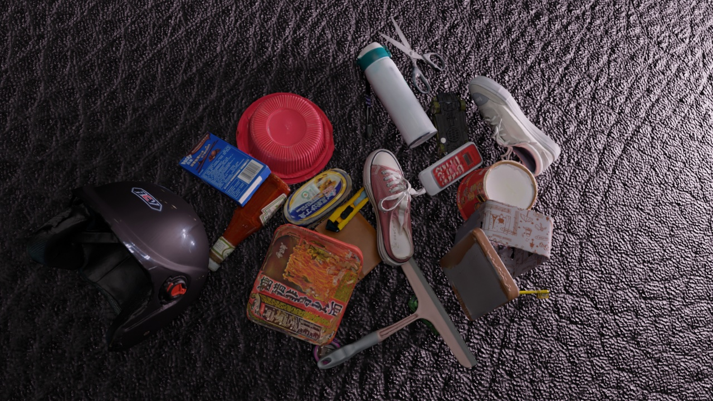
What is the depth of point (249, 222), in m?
0.908
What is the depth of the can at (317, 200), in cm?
97.3
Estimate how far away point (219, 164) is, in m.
0.932
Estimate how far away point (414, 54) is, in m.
1.059
